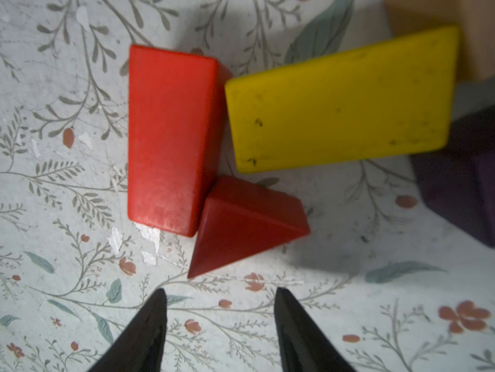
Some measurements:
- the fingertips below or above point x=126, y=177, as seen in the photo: below
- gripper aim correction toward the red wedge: right: 0.7cm / up: 3.9cm
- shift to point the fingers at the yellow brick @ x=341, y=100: right: 3.3cm / up: 8.1cm
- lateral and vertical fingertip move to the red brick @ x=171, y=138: left: 1.9cm / up: 6.8cm
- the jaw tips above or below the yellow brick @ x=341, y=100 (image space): below
